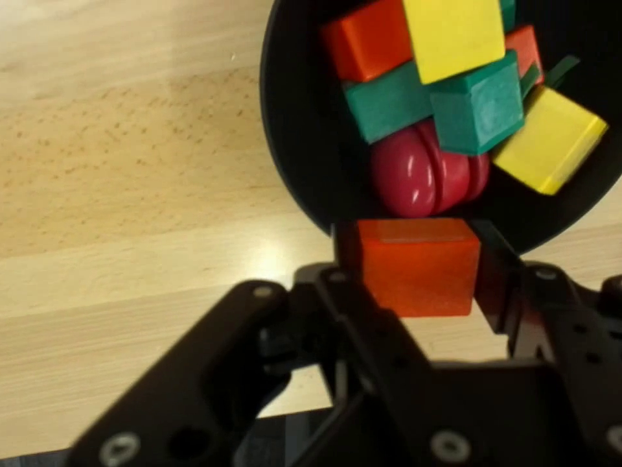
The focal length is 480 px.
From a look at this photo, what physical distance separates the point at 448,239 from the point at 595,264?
0.223 metres

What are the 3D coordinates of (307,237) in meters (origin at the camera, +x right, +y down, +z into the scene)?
(-0.002, 0.002, 0.296)

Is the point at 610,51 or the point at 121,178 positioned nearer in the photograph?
the point at 610,51

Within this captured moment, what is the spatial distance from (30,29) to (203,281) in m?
0.162

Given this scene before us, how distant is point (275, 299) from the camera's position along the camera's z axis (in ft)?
0.373

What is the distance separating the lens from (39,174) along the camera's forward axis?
0.275 metres

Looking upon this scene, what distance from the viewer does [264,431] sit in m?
1.576

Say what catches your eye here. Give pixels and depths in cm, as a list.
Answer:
- dark red toy fruit (409, 172): 22.6 cm
- red-orange block (422, 283): 14.8 cm

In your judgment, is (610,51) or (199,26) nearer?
(610,51)

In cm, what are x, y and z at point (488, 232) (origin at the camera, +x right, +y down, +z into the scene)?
(5.9, 0.0, 15.3)

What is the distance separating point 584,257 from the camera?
1.009 feet

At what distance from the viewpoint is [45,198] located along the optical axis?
0.281 meters

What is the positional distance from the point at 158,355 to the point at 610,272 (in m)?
0.316

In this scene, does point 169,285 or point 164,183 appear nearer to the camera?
point 164,183

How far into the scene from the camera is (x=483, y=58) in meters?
0.179

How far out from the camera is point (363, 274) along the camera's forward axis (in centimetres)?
14.7

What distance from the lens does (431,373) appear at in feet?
0.259
